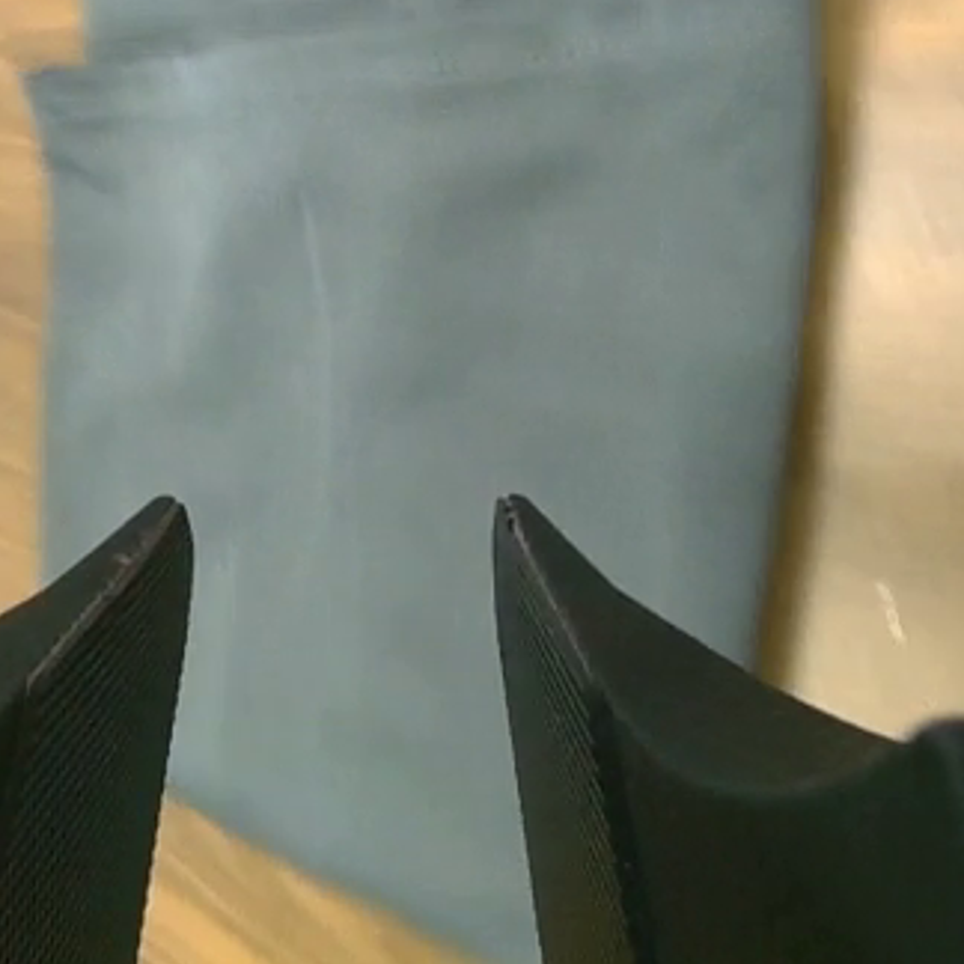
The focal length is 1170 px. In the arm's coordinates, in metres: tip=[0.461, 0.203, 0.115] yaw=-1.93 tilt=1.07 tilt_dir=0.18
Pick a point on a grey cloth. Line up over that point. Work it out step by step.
Grey cloth: pixel (429, 147)
Going straight down, the gripper lands at: (713, 461)
Error right in the picture ≈ -0.067 m
Error up in the picture ≈ 0.067 m
Picture right, in the arm's axes = (cos(yaw), sin(yaw)) = (cos(-1.93), sin(-1.93)) = (-0.352, -0.936)
Picture up, in the arm's axes = (-sin(yaw), cos(yaw)) = (0.936, -0.352)
Move = error right × picture right + error up × picture up = -0.067 × (-0.352, -0.936) + 0.067 × (0.936, -0.352) = (0.086, 0.039) m
Target = tip + move = (0.461, 0.203) + (0.086, 0.039) = (0.547, 0.242) m
Length of the move = √(0.086² + 0.039²) = 0.094 m
Lined up before the move (within 0.02 m)? 0.094 ≥ 0.02, so no
